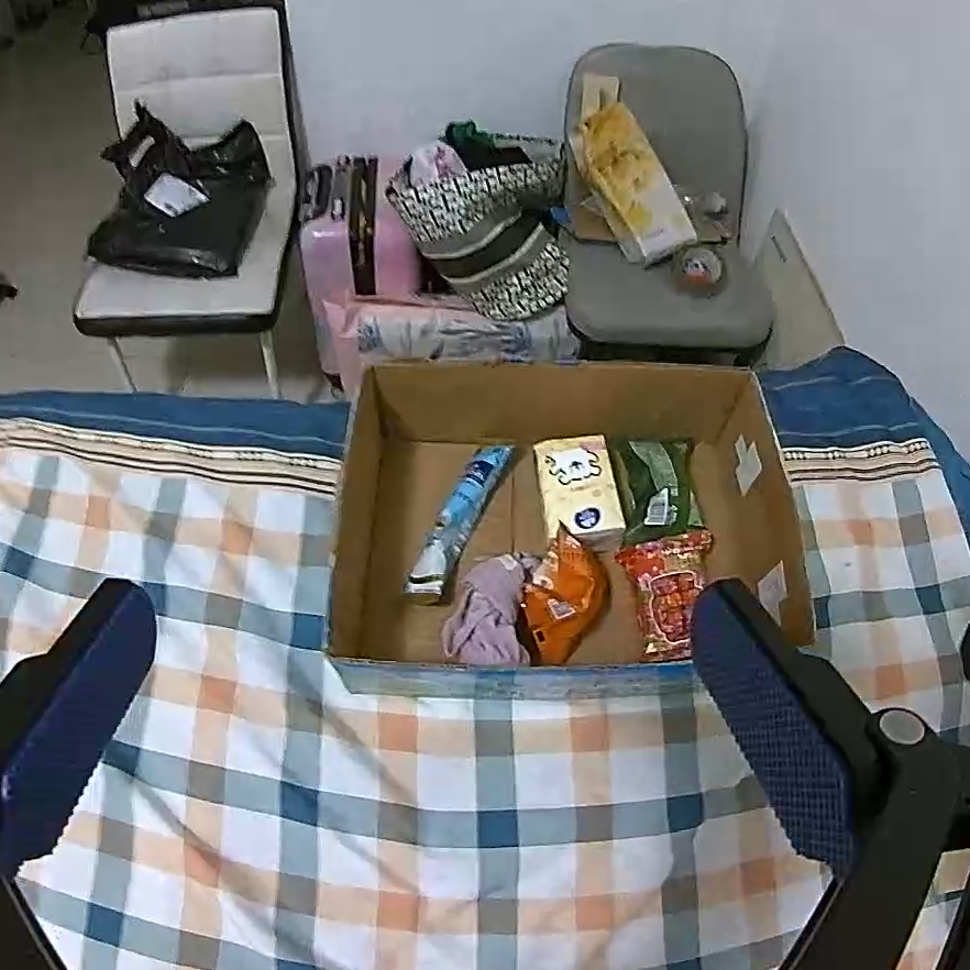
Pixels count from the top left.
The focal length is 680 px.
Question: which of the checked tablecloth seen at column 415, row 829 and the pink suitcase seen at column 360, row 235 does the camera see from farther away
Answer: The pink suitcase is more distant.

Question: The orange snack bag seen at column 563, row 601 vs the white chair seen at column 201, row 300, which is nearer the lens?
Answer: The orange snack bag is closer.

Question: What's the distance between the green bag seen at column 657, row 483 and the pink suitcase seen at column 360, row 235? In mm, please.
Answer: 800 mm

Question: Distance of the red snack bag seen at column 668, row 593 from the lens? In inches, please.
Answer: Roughly 19.0 in from the viewpoint.

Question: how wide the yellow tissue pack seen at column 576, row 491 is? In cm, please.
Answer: Maybe 6.4 cm.

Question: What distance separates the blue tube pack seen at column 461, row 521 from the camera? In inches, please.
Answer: 21.4 in.

